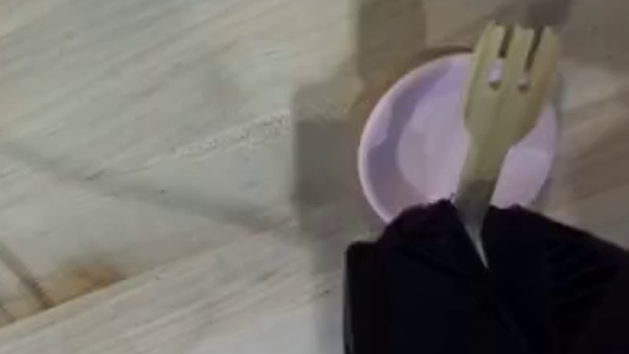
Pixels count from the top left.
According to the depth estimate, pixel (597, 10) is 218 millimetres from the camera.
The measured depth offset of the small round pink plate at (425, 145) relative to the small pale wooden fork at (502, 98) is 47 millimetres.
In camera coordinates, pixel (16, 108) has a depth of 216 millimetres.
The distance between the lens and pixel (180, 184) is 235 millimetres.
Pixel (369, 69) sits 221 millimetres from the camera.
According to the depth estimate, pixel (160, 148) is 227 millimetres from the camera.
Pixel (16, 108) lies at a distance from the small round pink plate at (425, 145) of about 153 millimetres.
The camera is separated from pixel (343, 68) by 219 millimetres.
